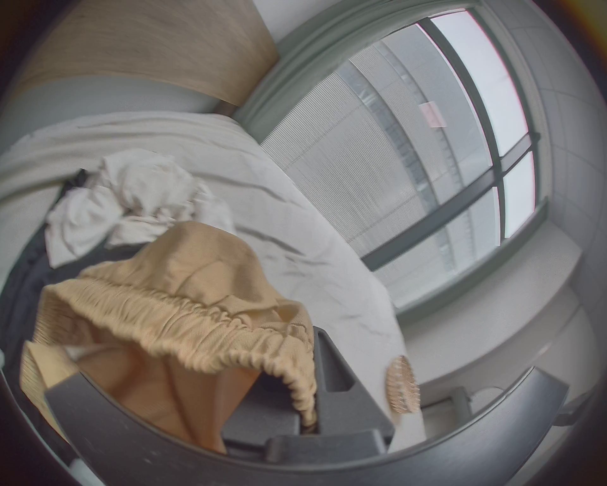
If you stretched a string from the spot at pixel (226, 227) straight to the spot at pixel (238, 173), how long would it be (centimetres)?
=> 31.9 centimetres
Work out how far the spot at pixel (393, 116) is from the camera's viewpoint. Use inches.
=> 34.5 inches
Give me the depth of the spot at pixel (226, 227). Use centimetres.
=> 30.3 centimetres
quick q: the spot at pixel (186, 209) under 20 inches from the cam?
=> Yes
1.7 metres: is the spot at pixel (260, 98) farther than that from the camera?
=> No
